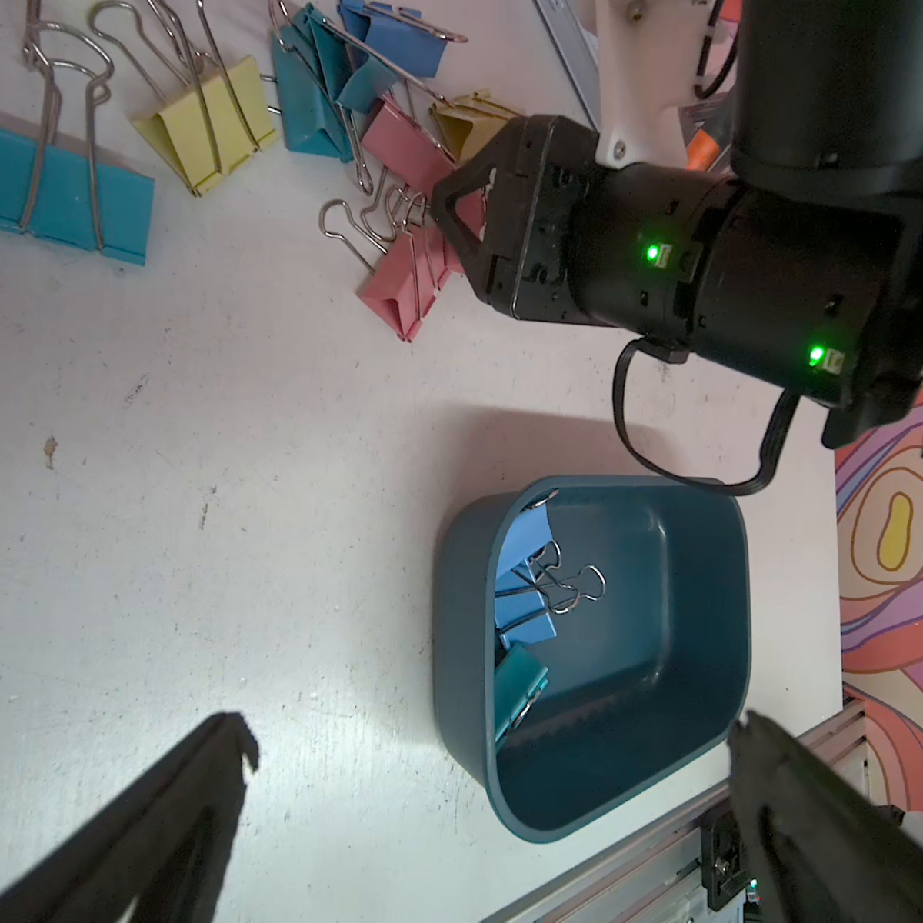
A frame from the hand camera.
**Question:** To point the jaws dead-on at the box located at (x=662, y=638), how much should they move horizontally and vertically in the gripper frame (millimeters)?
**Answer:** Right 141 mm, then down 217 mm.

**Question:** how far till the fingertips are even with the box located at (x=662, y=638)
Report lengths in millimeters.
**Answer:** ~238 mm.

